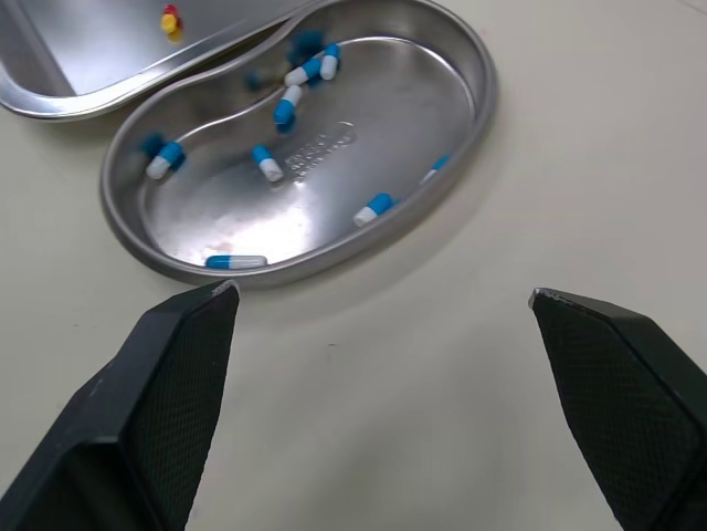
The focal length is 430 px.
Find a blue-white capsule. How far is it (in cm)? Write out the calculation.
Position in the image: (170, 154)
Endpoints: (149, 176), (179, 144)
Size in pixels = √((179 − 149)² + (176 − 144)²) = 44 px
Physical size ≈ 2.0 cm
Distance from the camera = focal length × physical size / size in pixels = 430 × 2.0 / 44 = 19.5 cm
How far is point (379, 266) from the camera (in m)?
0.170
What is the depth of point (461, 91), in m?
0.206
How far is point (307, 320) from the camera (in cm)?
16.2
